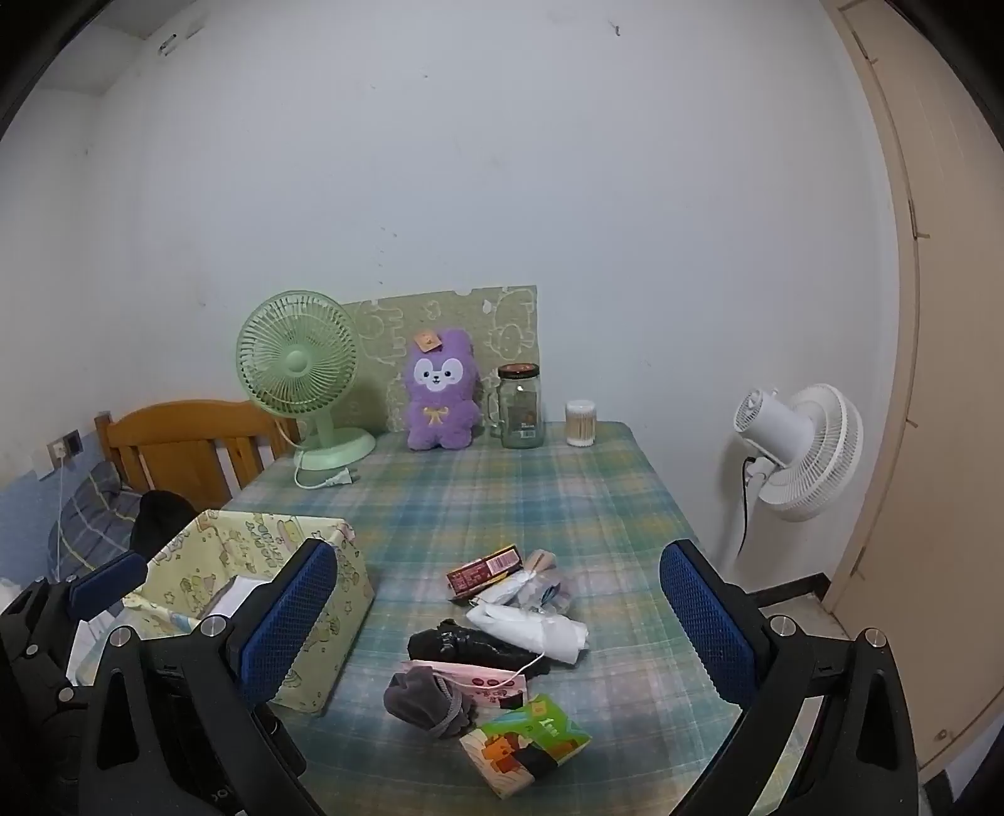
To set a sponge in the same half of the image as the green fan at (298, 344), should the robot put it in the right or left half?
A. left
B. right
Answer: A
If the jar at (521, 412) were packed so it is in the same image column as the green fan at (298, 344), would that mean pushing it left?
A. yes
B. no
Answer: A
